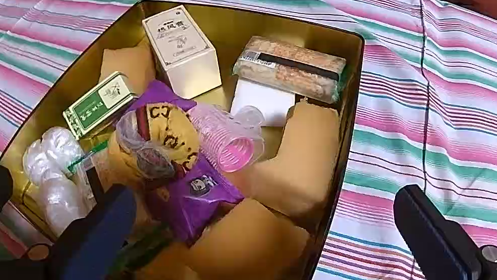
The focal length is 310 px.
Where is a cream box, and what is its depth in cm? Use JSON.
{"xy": [180, 48], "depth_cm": 29.5}
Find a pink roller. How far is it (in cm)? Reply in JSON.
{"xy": [226, 140], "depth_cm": 23.0}
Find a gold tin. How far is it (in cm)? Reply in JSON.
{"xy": [354, 64], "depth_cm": 28.6}
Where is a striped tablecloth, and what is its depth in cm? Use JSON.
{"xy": [493, 124], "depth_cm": 28.2}
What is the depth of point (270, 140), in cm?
28.4
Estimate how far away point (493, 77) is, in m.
0.329
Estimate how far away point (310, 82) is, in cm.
27.9
